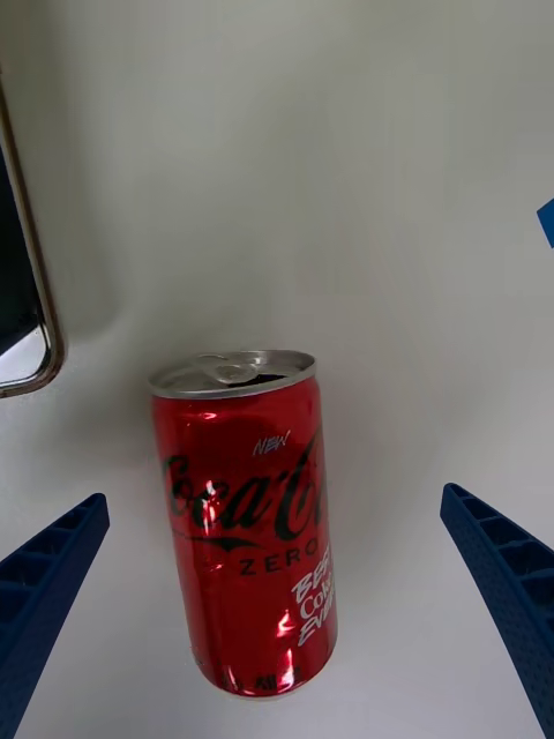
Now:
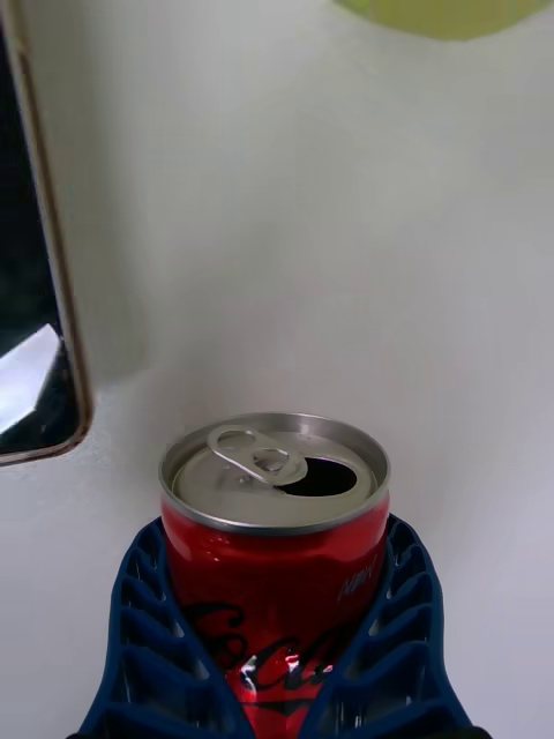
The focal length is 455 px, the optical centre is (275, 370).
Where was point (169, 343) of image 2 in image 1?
[141, 294]
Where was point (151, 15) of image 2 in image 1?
out of view
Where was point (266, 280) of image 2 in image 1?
[235, 230]
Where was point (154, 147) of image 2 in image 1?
[118, 98]
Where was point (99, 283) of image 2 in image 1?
[70, 235]
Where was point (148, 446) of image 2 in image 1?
[125, 397]
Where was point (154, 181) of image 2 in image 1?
[119, 133]
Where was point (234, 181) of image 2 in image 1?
[199, 132]
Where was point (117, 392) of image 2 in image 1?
[92, 343]
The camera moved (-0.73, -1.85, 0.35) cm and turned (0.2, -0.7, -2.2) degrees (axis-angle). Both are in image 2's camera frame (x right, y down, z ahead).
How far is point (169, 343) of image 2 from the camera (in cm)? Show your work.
In image 1: (141, 294)
Lens distortion: small
With the camera's turn undone = (141, 294) rotated by (-0.2, 0.7, 2.2) degrees = (150, 291)
Disparity in y = 291 - 343 = -52 px
Pixels from centre = 291 - 370 = -79 px
Depth = (focal length * move down - pixels from centre * move ahead) / disparity = (455 * (-1.85) - (-79) * 0.35) / (-52) = (-841.75 - (-27.65)) / (-52) = -814.1 / (-52) = 15.7 cm
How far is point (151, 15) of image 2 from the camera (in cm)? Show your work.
In image 1: out of view, so can't triangulate
Depth: about 13.5 cm
